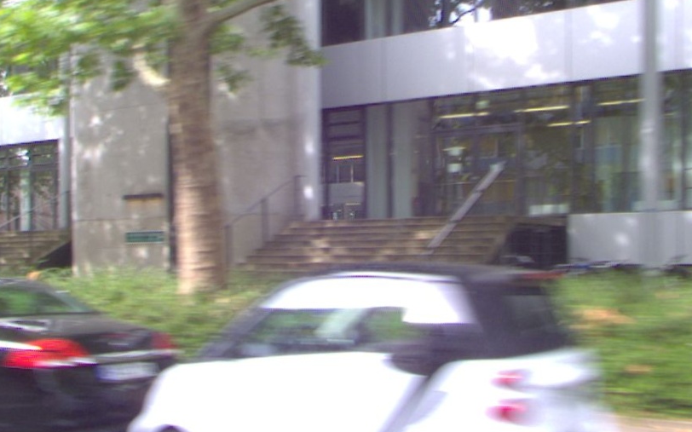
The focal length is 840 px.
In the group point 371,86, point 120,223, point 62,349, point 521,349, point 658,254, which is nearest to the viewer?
point 521,349

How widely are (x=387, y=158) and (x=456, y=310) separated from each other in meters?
19.9

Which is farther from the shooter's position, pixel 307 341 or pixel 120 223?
pixel 120 223

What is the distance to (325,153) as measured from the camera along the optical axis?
24.0 meters

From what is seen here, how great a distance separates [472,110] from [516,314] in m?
23.5

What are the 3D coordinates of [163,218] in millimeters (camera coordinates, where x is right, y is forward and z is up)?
(-4491, 20452, -60)

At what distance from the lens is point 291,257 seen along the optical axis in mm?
17469

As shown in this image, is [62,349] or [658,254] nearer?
[62,349]

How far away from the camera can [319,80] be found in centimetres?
1963

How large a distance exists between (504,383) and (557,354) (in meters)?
0.52

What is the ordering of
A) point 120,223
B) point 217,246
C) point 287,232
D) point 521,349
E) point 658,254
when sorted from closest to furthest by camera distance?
point 521,349, point 217,246, point 658,254, point 287,232, point 120,223

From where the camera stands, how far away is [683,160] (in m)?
19.4

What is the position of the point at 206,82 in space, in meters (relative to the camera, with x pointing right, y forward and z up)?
(-1.71, 10.29, 1.57)

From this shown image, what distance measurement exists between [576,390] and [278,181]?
15580mm

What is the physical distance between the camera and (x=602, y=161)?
2108 cm

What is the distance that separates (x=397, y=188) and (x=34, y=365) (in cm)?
1866

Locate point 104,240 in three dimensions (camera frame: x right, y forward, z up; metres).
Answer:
(-6.24, 21.44, -0.61)

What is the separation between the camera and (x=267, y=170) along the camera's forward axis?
19603 mm

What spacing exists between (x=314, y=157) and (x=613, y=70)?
24.0ft

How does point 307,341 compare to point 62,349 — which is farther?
point 62,349

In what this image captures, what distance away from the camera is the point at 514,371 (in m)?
3.98

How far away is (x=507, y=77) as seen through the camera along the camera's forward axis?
2132cm

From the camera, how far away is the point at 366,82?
2333 centimetres
